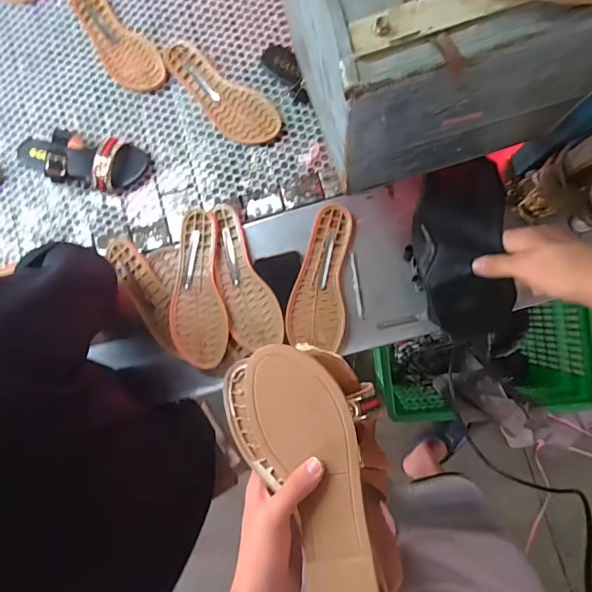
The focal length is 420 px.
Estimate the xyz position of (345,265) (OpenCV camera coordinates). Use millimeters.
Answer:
(76, -47, 645)

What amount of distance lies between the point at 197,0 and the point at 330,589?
85.9cm

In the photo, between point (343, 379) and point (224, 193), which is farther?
point (224, 193)

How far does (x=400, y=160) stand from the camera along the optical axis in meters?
0.445

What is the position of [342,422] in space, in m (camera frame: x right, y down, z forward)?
(0.043, 0.117, 0.388)

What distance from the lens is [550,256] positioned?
1.313 feet

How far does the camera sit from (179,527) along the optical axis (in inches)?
29.43

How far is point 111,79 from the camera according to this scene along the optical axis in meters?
0.727

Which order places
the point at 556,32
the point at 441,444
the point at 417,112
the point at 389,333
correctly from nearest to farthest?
the point at 556,32
the point at 417,112
the point at 389,333
the point at 441,444

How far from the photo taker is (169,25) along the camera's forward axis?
0.719m

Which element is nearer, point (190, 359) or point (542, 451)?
point (190, 359)

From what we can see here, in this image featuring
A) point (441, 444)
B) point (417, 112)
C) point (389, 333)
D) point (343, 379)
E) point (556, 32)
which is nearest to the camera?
point (556, 32)

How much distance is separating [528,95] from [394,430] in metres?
1.230

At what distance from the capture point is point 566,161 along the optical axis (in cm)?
49.3

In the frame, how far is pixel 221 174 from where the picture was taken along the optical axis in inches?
27.48

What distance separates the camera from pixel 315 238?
638 millimetres

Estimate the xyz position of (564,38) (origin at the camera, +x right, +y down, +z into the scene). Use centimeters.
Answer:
(18.4, -17.6, 28.8)

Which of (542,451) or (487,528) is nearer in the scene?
(487,528)

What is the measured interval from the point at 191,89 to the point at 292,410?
22.71 inches

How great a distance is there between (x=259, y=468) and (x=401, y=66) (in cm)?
36.1

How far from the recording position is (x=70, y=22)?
0.736 m

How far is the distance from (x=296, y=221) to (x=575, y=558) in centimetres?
136.0

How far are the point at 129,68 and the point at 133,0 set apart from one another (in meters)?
0.120
